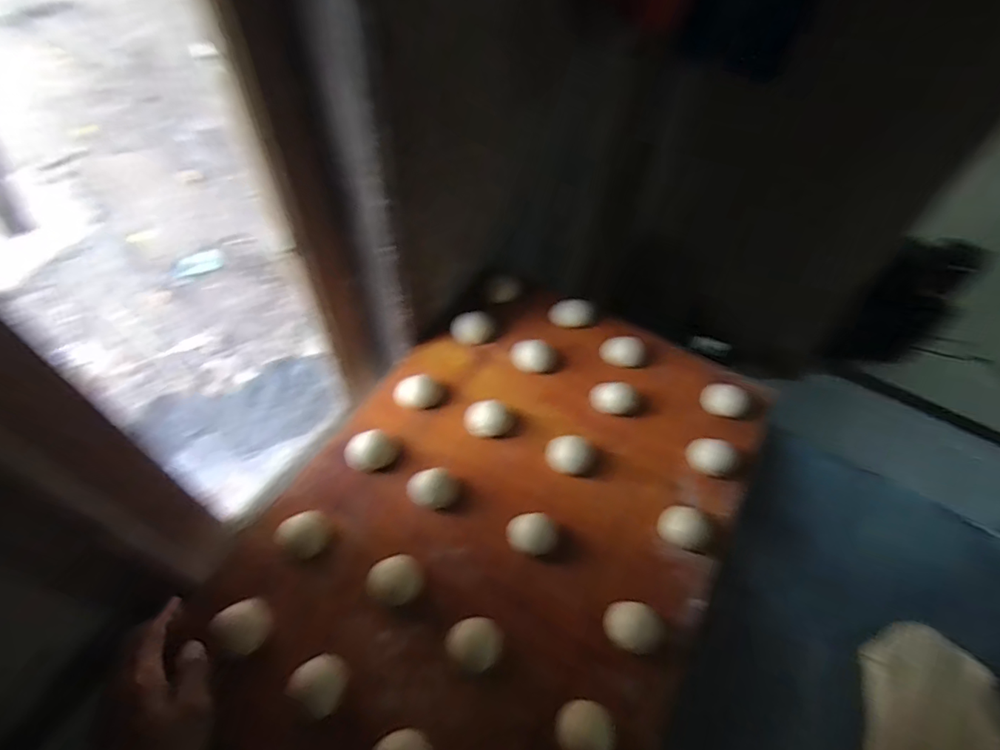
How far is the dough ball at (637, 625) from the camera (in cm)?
48.1
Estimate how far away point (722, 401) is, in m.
0.617
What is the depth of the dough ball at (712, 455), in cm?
58.2
